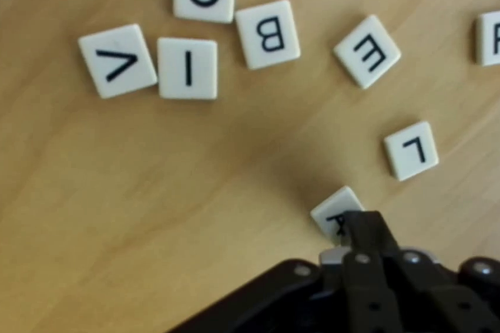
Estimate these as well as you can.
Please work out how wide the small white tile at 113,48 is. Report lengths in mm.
19 mm

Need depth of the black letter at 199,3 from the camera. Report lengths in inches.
5.3 in

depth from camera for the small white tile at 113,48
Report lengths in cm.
13.2 cm

